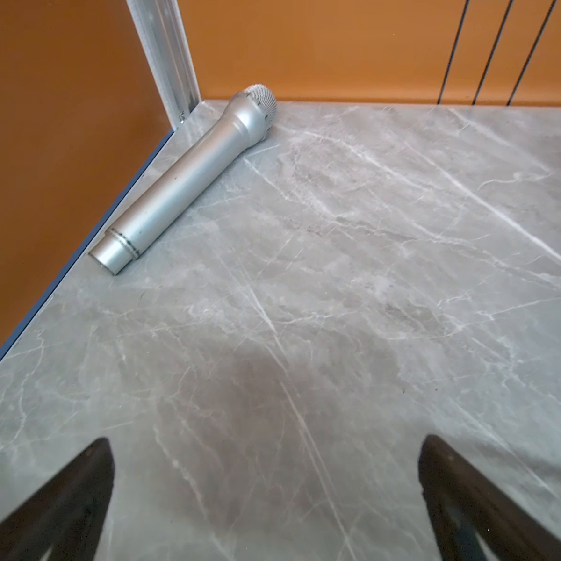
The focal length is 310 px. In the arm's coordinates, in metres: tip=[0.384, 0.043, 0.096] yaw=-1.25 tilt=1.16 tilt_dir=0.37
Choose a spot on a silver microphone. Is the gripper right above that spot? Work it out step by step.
Silver microphone: at (242, 125)
Spot straight below the gripper: (284, 491)
Offset right in the image ~ -0.029 m
Offset up in the image ~ 0.280 m
Image right, in the arm's axes = (cos(yaw), sin(yaw)) = (cos(-1.25), sin(-1.25)) = (0.315, -0.949)
Image up, in the arm's axes = (-sin(yaw), cos(yaw)) = (0.949, 0.315)
Move = offset right * image right + offset up * image up = -0.029 * (0.315, -0.949) + 0.280 * (0.949, 0.315) = (0.257, 0.116) m
Goal = tip + move = (0.384, 0.043) + (0.257, 0.116) = (0.641, 0.159) m
Distance to move = sqrt(0.257**2 + 0.116**2) = 0.282 m
Lined up (within 0.02 m)? 0.282 >= 0.02, so no
